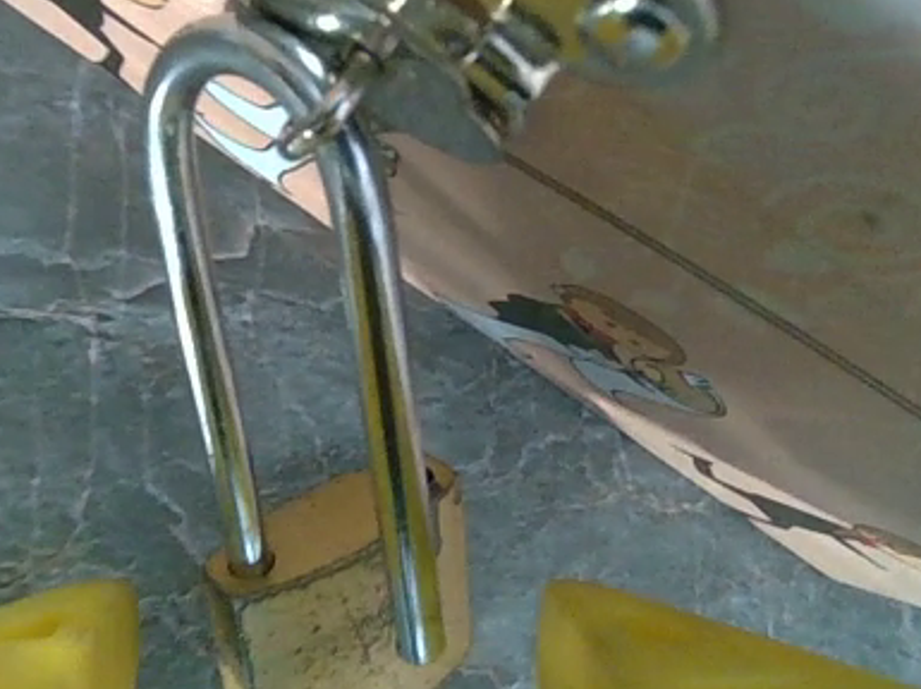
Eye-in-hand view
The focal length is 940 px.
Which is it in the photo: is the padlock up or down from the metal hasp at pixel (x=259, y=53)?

down

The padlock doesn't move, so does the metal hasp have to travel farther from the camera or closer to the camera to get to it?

farther

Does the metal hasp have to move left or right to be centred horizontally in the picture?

right

